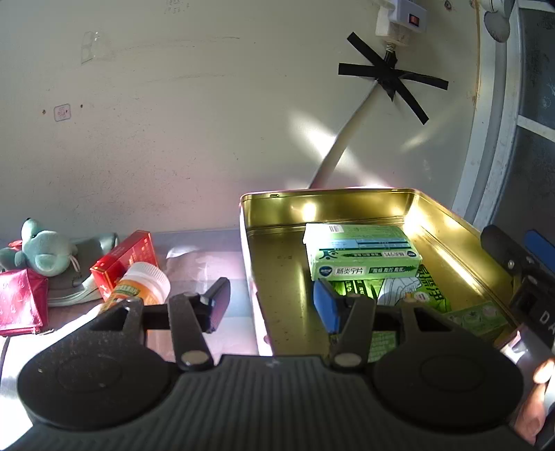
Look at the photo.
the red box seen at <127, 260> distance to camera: 253 millimeters
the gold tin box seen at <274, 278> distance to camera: 309 millimeters
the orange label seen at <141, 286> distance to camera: 216 millimeters
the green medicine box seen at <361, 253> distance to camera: 264 millimeters
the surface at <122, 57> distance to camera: 257 millimeters
